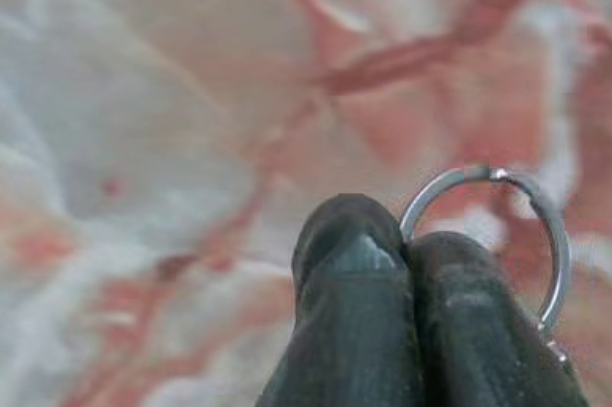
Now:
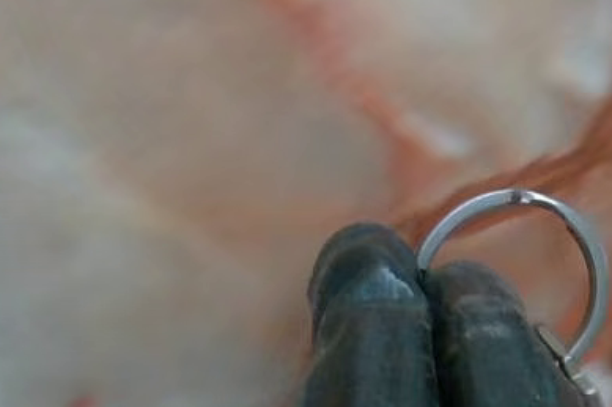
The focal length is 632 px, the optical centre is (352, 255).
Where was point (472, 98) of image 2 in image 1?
out of view
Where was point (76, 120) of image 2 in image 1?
out of view
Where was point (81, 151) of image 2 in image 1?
[115, 13]
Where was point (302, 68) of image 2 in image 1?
out of view
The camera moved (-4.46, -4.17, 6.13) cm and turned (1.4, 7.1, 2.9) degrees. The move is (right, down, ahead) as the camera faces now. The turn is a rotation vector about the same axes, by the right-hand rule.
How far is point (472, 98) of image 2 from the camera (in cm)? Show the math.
In image 1: out of view, so can't triangulate
Depth by eye ≈ 12.2 cm
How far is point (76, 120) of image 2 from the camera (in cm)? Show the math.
In image 1: out of view, so can't triangulate
Depth by eye ≈ 10.4 cm
